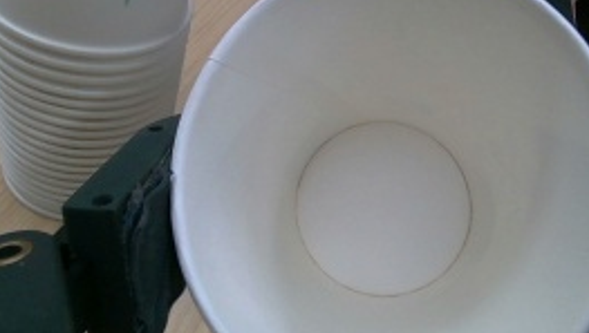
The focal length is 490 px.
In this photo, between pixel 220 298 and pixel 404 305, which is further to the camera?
pixel 404 305

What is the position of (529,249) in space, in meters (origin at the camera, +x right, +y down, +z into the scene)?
(0.042, 0.015, 0.085)

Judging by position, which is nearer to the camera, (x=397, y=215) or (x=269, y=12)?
(x=269, y=12)

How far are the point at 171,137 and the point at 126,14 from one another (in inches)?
3.47

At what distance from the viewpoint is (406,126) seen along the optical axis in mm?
110

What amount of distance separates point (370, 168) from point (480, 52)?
0.043 meters

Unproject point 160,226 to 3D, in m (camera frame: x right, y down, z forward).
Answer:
(-0.021, 0.009, 0.079)

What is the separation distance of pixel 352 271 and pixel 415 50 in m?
0.059

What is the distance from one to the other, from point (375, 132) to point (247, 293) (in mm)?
46

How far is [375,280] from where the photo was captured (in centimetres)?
12.0

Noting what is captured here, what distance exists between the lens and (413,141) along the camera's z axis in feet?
0.361

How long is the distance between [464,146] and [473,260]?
24 mm

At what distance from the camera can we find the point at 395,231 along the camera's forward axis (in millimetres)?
119

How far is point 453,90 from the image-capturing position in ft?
0.300

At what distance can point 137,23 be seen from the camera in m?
0.161

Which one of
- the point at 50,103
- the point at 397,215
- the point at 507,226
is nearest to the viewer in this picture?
the point at 507,226

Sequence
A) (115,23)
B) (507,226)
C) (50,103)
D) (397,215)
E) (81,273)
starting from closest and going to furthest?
(81,273) → (507,226) → (397,215) → (115,23) → (50,103)

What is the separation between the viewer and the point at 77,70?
165mm

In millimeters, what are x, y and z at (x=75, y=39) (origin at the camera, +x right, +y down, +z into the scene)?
(-70, -41, 157)

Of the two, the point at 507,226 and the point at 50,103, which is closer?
the point at 507,226

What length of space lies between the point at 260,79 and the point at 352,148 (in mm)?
37

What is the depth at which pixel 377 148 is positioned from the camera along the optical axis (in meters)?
0.112

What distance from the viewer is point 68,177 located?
8.16 inches
